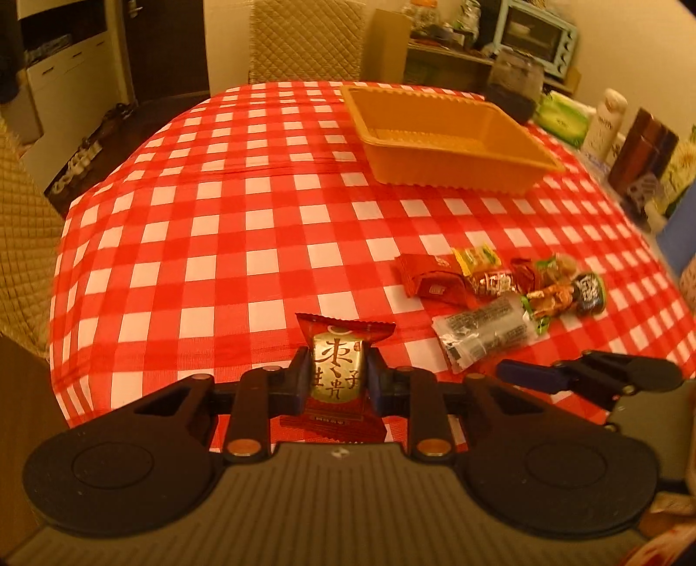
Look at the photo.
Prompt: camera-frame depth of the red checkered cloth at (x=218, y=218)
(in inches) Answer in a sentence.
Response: The depth of the red checkered cloth at (x=218, y=218) is 12.1 inches.

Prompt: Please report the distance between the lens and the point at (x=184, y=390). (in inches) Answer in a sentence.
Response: The estimated depth of the point at (x=184, y=390) from the camera is 3.4 inches.

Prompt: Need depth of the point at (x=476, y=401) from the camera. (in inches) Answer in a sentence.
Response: The camera depth at the point at (x=476, y=401) is 3.2 inches.

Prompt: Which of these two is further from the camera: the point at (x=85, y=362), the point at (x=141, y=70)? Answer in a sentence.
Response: Between the point at (x=141, y=70) and the point at (x=85, y=362), the one that lies farther from the camera is the point at (x=141, y=70).

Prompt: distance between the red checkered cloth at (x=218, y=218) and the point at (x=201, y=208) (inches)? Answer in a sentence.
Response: The point at (x=201, y=208) lies at a distance from the red checkered cloth at (x=218, y=218) of about 1.1 inches.

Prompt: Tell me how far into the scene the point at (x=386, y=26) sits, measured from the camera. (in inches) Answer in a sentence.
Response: In camera coordinates, the point at (x=386, y=26) has a depth of 38.9 inches.

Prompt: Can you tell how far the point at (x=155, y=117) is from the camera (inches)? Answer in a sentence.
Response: Measured from the camera, the point at (x=155, y=117) is 86.1 inches away.

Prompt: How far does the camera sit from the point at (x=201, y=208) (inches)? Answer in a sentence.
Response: Seen from the camera, the point at (x=201, y=208) lies at a depth of 12.4 inches.

